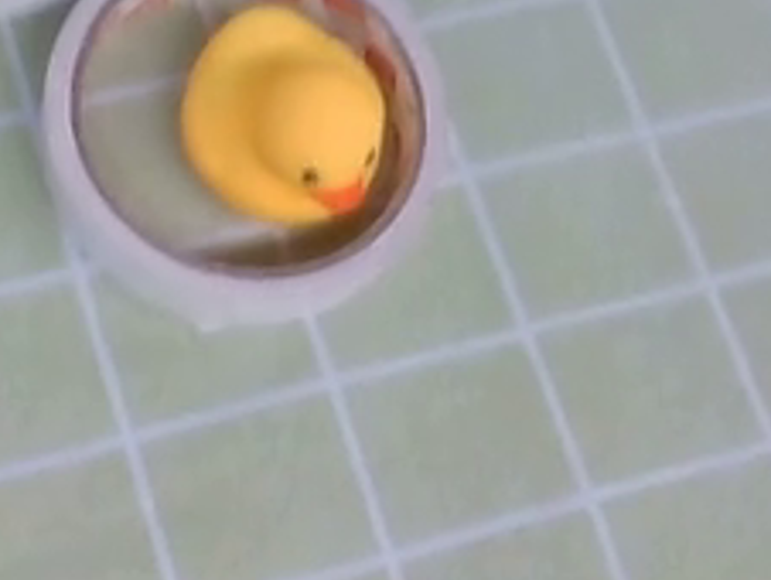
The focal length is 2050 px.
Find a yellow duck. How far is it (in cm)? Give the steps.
Pixel: (281, 114)
Opposite edges: (283, 8), (283, 223)
Apparent span = 223 − 8 = 215 px
True span ≈ 5.1 cm
Depth = focal length × true span / apparent span = 2050 × 5.1 / 215 = 48.6 cm
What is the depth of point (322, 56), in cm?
46.7
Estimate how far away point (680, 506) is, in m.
0.464
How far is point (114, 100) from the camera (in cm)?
48.7
